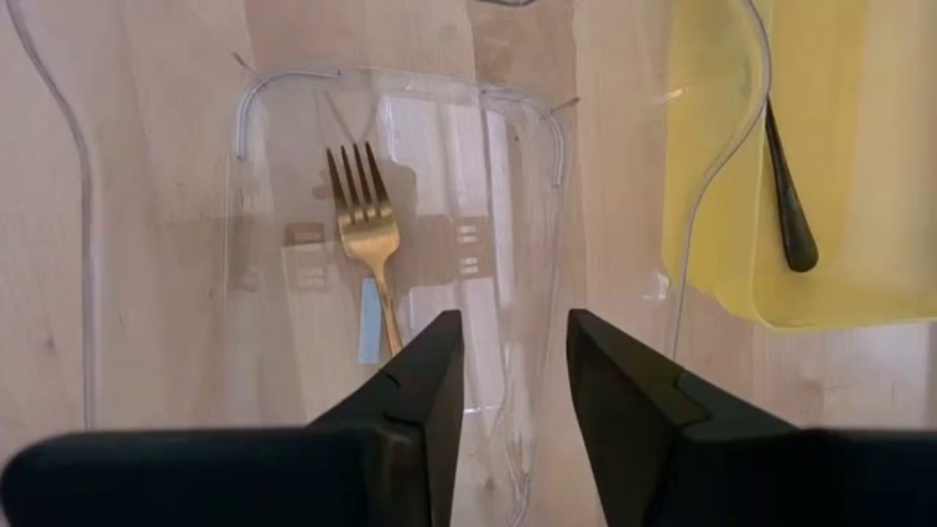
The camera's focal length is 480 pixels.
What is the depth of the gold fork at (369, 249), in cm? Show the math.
True span ~ 2.3 cm
Opposite edges: (348, 255), (399, 242)
Apparent span = sqrt((399 - 348)**2 + (255 - 242)**2) = 53 px
Distance = focal length * true span / apparent span = 480 * 2.3 / 53 = 20.8 cm
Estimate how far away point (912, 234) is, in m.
0.26
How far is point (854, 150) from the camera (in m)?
0.25
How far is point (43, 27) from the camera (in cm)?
18.0
